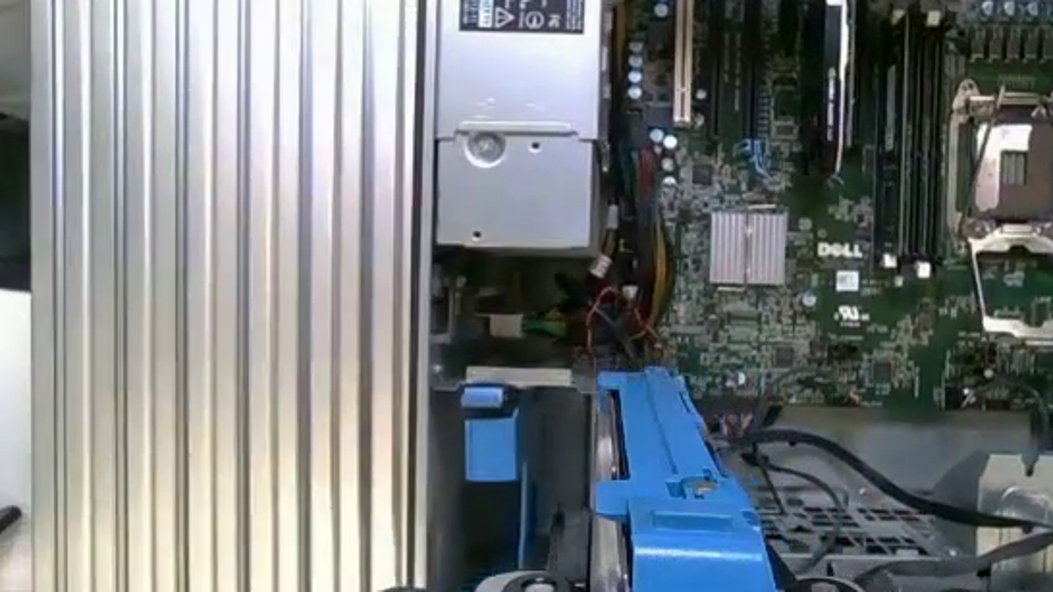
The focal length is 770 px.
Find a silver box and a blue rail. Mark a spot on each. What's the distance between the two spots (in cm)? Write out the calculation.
Silver box: at (523, 51), depth: about 30.8 cm
Blue rail: at (683, 552), depth: about 9.8 cm
Offset across the image: about 14.1 cm
Depth offset = 30.8 - 9.8 = 21.0 cm
Distance = sqrt(offset across the image^2 + depth offset^2) = sqrt(14.1^2 + 21.0^2) = 25.3 cm
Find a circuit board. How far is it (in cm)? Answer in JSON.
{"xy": [886, 184], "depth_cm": 44.6}
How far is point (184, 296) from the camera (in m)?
0.491
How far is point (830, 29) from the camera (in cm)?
38.1
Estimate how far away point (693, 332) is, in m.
0.456
